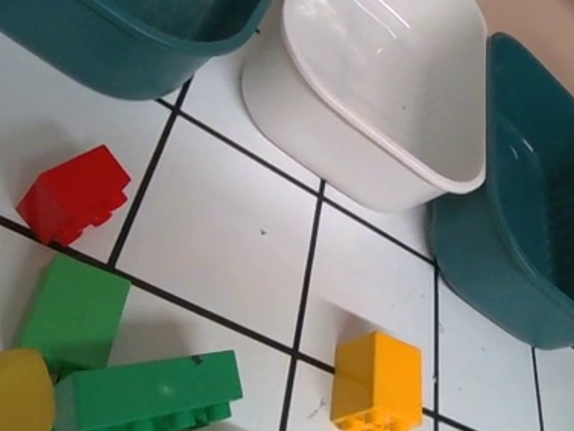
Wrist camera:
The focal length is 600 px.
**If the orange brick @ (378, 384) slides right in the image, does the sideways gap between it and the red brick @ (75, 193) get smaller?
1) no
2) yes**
1

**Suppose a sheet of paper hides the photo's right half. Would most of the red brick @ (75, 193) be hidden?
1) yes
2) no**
2

